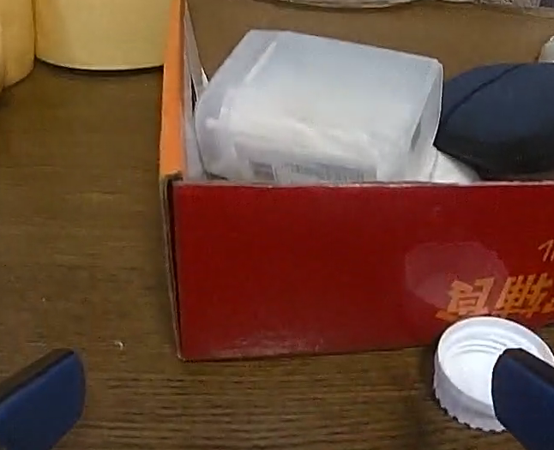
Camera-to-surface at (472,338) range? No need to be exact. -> Roughly 204 millimetres.
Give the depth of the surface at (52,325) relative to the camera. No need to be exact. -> Around 220 millimetres.
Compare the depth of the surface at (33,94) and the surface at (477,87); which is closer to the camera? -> That would be the surface at (477,87).
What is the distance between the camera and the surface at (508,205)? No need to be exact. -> 184 millimetres or so.
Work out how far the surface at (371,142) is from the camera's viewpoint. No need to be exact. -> About 225 millimetres from the camera.
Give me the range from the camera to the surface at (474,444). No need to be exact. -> It's about 188 millimetres away.
